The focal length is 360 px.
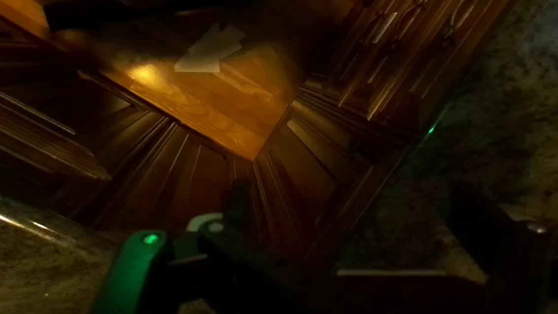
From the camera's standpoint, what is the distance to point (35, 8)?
0.30 metres

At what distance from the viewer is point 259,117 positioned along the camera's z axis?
348mm

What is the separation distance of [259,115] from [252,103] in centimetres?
1.4

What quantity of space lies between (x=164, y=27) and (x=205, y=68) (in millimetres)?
48

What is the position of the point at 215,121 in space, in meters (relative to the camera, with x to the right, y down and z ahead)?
(-0.060, -0.034, 0.343)

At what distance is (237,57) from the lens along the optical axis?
12.96 inches

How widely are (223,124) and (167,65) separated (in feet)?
0.24

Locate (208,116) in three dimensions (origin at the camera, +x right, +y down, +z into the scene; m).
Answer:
(-0.066, -0.038, 0.342)

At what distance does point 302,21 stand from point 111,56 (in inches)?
6.73

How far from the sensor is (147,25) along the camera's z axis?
31.2 centimetres

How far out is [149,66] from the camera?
0.32 m

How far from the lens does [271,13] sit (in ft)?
1.06

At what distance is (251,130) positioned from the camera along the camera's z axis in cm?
35.1

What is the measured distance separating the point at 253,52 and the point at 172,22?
0.242 ft

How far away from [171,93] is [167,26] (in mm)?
58

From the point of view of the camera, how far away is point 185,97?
1.094 ft

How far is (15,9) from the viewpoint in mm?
294

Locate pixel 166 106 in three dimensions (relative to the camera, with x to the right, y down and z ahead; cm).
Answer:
(-10.4, -4.6, 33.2)
